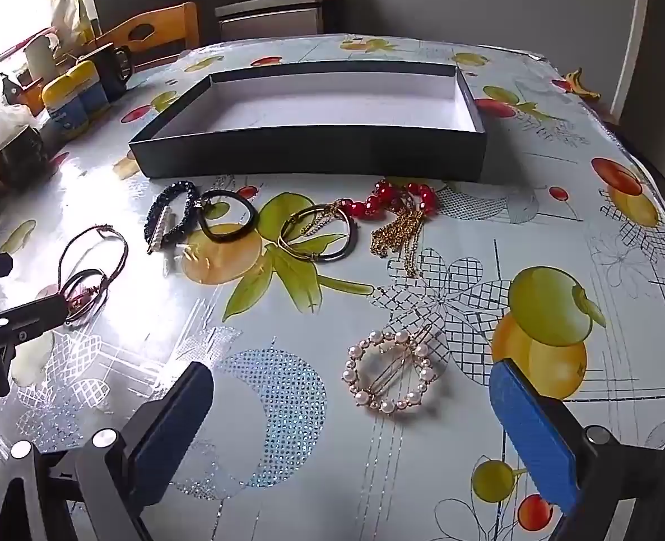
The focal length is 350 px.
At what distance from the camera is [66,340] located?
17.8 centimetres

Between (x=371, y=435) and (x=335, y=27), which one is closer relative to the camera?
(x=371, y=435)

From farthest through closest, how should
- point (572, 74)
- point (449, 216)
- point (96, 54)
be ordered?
point (572, 74), point (96, 54), point (449, 216)

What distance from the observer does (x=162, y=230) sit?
8.66 inches

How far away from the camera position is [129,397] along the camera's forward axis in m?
0.15

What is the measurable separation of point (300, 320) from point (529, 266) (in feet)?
0.45

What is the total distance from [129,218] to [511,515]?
32.1 cm

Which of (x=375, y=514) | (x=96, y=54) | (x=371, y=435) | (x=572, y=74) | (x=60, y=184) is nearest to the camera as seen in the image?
(x=375, y=514)

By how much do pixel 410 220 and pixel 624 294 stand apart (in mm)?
153

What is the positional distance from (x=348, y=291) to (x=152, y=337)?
0.378ft

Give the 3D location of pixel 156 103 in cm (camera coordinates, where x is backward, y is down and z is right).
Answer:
(-44.0, -25.7, -27.7)

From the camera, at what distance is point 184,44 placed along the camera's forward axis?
69.2 centimetres

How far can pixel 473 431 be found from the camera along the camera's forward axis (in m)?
0.13

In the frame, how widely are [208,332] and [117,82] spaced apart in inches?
24.89

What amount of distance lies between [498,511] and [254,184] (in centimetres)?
26.0

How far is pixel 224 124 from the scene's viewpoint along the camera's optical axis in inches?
13.16

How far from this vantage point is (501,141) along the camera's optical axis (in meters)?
0.28

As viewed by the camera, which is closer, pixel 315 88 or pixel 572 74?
pixel 315 88

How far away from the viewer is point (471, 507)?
0.11 meters

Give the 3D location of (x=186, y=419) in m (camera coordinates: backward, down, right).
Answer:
(-0.088, 0.044, -0.043)

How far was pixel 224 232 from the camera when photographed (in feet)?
0.74

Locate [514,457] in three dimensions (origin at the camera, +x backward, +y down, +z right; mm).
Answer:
(-118, 81, 78)

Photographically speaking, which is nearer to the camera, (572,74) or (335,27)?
(572,74)
